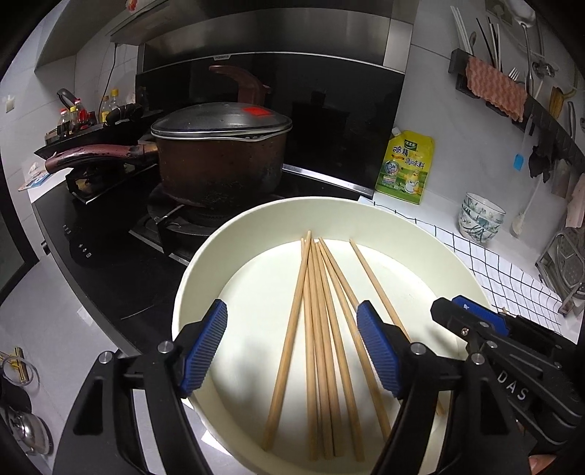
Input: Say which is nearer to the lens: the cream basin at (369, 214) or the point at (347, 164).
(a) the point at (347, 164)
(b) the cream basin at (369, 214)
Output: (b) the cream basin at (369, 214)
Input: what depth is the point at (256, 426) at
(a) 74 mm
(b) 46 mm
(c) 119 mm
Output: (c) 119 mm
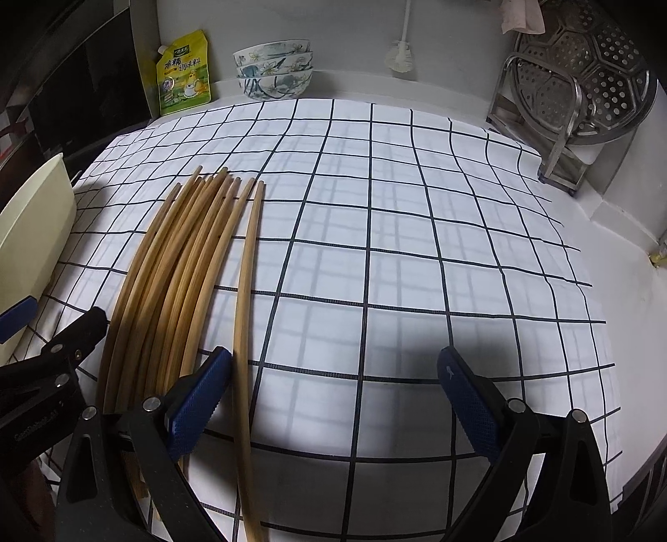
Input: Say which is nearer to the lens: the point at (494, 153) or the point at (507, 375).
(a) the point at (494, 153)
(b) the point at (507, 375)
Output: (b) the point at (507, 375)
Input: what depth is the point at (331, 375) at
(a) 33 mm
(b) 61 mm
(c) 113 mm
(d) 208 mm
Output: (c) 113 mm
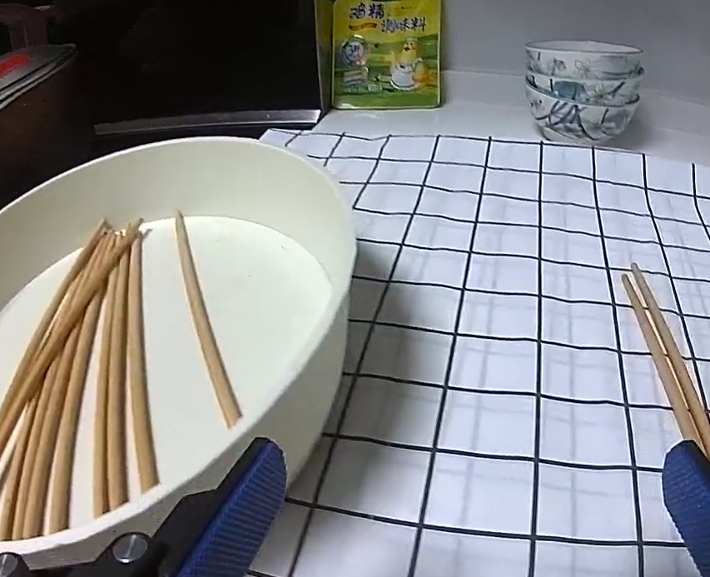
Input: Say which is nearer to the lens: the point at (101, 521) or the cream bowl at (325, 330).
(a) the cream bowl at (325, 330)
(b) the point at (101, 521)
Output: (b) the point at (101, 521)
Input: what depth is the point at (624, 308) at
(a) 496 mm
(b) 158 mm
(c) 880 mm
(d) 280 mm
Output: (d) 280 mm
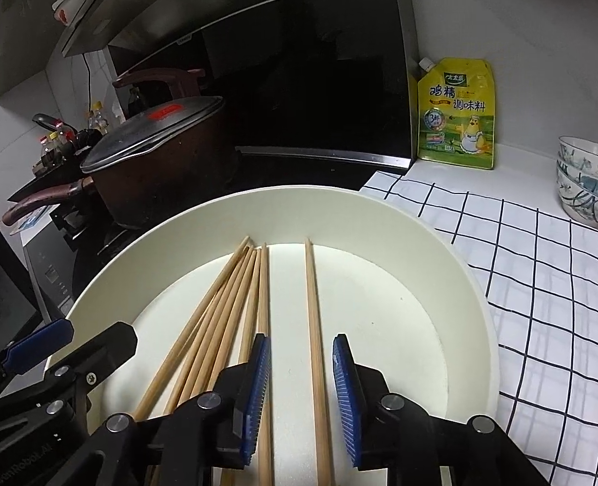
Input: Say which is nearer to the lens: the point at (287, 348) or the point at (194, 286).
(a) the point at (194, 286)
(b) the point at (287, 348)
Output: (b) the point at (287, 348)
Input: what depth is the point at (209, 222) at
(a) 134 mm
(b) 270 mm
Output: (b) 270 mm
